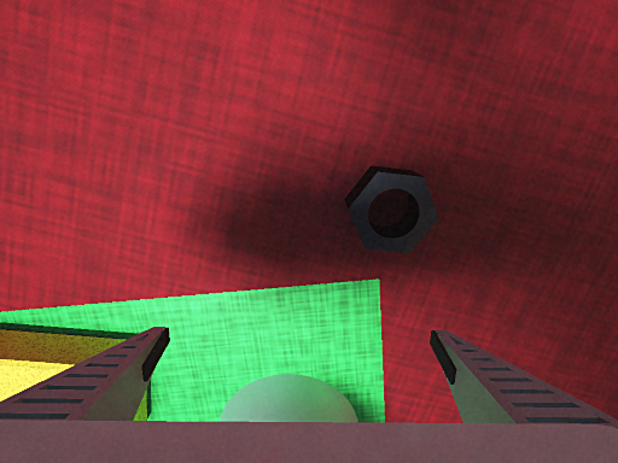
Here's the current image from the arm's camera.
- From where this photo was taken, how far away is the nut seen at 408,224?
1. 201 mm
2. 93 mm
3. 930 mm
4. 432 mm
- 1.
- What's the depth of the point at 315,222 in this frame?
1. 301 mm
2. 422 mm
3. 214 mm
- 3.
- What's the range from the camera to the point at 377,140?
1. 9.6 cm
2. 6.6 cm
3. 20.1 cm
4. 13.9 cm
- 3.
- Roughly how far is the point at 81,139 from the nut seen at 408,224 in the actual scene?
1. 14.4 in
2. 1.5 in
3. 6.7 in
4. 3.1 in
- 3.
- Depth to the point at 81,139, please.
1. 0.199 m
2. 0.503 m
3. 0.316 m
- 1.
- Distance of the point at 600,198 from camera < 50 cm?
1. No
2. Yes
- 2.
